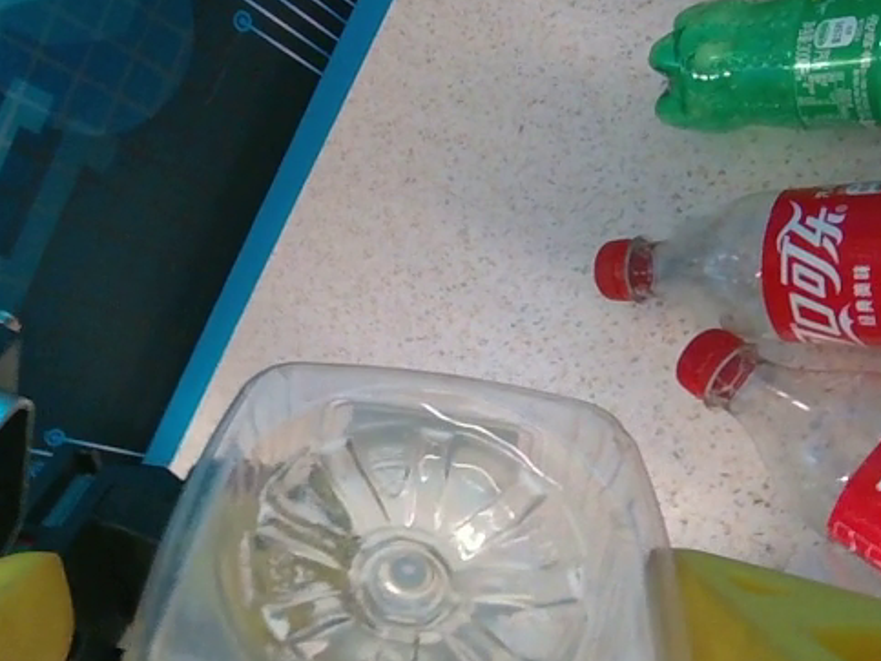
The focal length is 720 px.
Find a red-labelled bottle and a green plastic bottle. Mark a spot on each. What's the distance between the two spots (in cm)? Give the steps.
Red-labelled bottle: pixel (836, 435), depth ≈ 27.3 cm
Green plastic bottle: pixel (827, 55), depth ≈ 27.8 cm
Difference across the image ≈ 14.9 cm
Depth difference = 27.8 − 27.3 = 0.5 cm
Total distance = √(difference across the image² + depth difference²) = √(14.9² + 0.5²) = 14.9 cm
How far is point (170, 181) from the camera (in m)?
0.661
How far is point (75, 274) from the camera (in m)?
0.645
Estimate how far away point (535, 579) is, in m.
0.089
